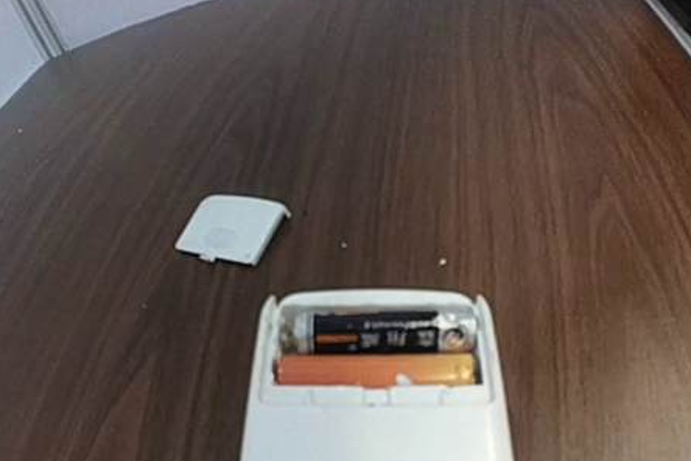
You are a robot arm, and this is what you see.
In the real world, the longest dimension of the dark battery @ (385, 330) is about 4.4 centimetres.
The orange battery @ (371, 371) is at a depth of 11.2 centimetres.
